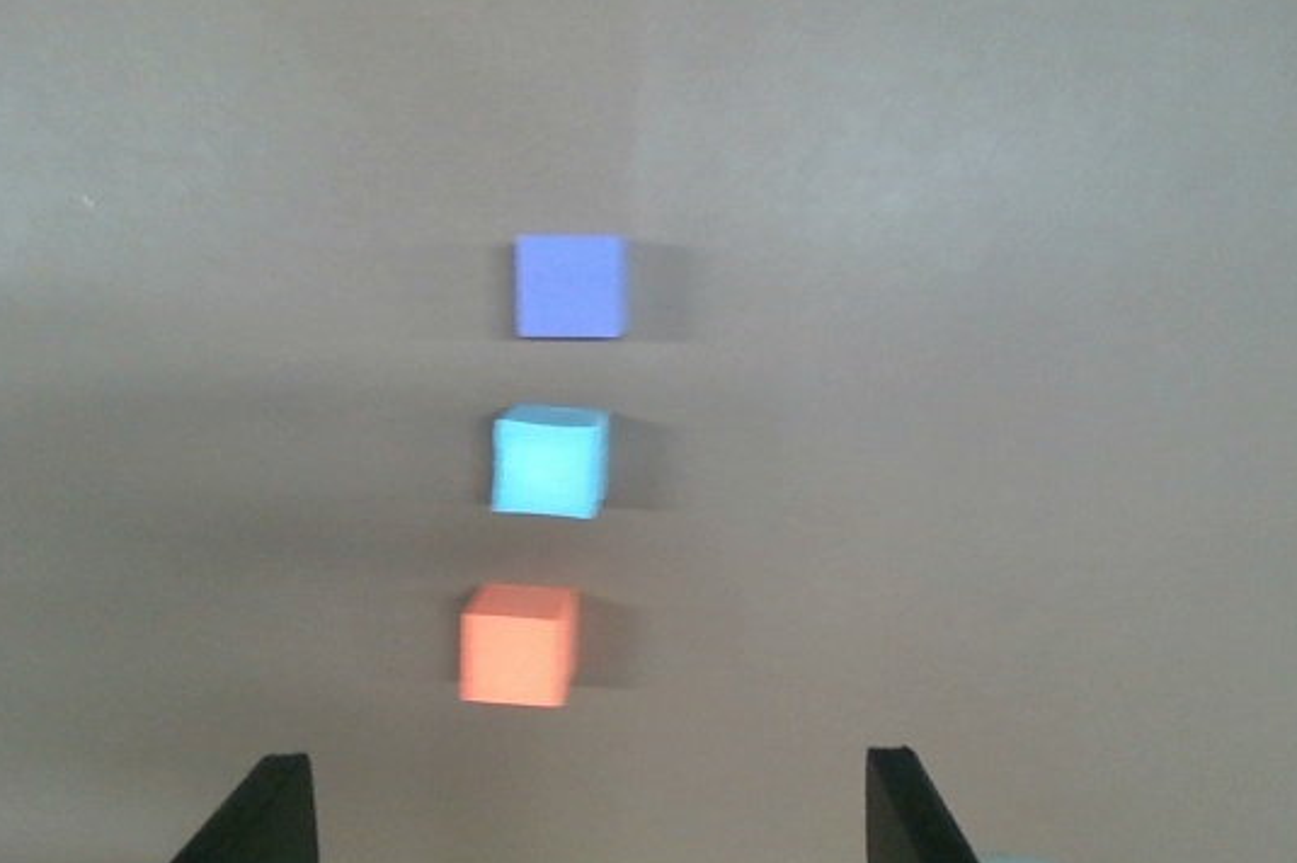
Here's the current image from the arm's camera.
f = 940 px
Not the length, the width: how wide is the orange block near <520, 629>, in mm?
roughly 74 mm

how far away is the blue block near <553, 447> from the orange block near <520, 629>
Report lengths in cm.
Roughly 12.3 cm.

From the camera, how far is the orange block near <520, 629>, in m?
Maybe 0.607 m.

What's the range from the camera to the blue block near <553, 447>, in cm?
The camera is 58.2 cm from the blue block near <553, 447>.

